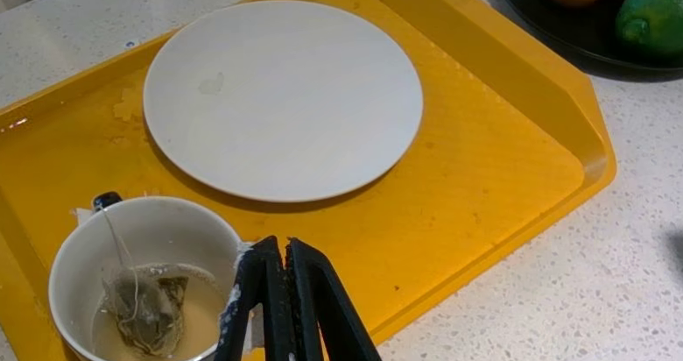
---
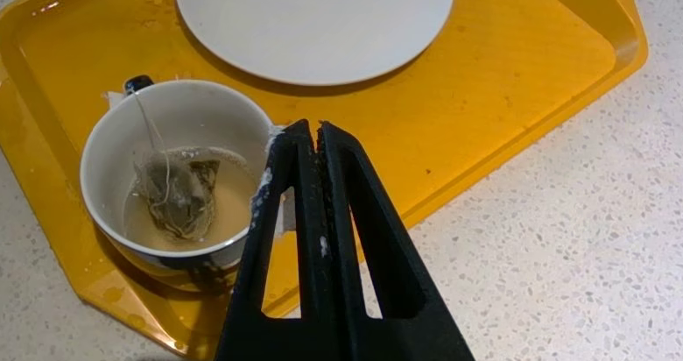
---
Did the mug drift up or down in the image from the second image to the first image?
Down.

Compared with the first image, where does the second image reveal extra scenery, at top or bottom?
Bottom.

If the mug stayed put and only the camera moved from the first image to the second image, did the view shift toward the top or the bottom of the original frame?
The bottom.

